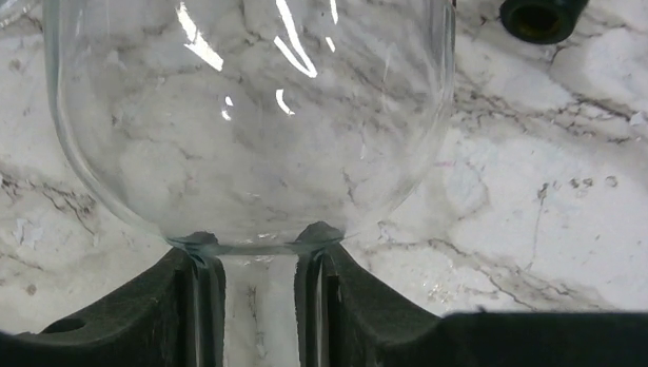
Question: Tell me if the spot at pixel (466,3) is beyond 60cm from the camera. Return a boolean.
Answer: False

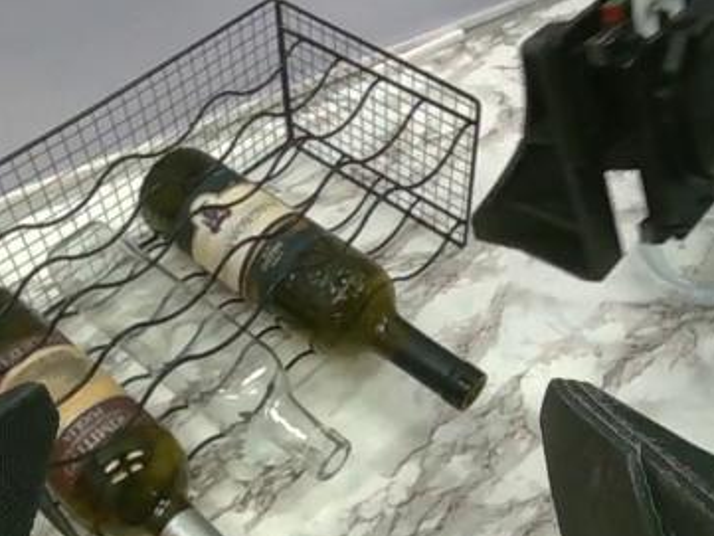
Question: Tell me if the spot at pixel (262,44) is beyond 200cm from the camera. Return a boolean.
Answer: False

